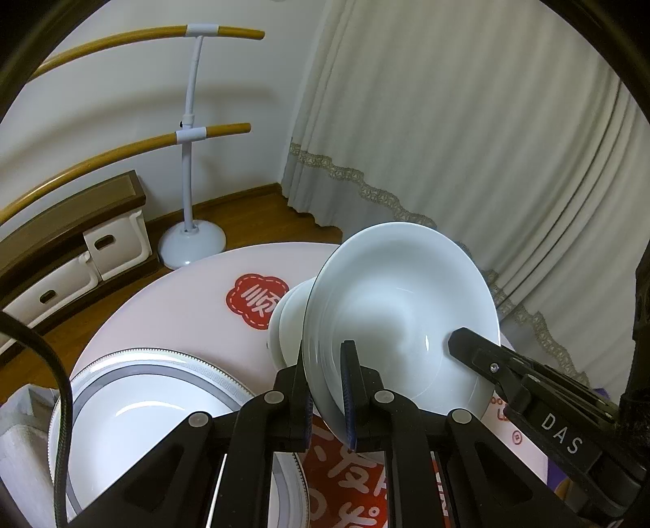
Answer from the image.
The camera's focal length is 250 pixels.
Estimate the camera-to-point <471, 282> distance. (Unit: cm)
14.9 cm
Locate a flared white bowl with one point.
<402, 321>
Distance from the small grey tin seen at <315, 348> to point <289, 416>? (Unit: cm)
I'd need a view that shows the small grey tin, and this one doesn't.
